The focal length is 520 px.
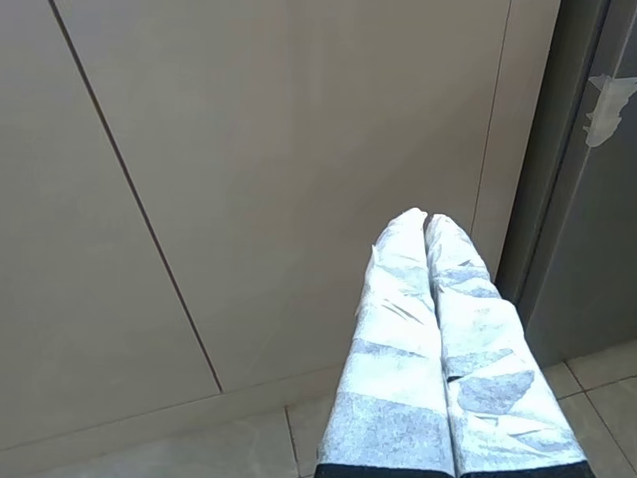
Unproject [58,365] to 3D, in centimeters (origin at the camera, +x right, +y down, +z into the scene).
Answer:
(-35.3, 17.4, 75.0)

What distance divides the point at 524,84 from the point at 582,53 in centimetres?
7.3

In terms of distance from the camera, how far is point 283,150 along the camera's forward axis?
23.74 inches

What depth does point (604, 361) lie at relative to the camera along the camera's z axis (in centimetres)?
107.8

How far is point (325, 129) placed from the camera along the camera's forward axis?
23.39 inches

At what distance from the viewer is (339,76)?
1.812ft

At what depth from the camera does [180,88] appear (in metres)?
0.528

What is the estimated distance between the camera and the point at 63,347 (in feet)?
2.400

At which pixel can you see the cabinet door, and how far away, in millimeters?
(251,166), 610 millimeters

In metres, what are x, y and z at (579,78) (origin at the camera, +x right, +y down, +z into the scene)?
(0.317, -0.196, 0.611)

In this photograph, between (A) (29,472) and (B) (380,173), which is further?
(A) (29,472)

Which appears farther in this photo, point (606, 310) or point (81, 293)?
point (606, 310)

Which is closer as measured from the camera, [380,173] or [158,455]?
[380,173]

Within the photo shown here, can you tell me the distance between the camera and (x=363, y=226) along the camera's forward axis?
70.0 centimetres

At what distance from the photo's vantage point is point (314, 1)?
49.6cm

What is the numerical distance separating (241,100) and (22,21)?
0.189 metres

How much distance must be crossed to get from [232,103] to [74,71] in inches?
5.54

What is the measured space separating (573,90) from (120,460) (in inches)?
38.55
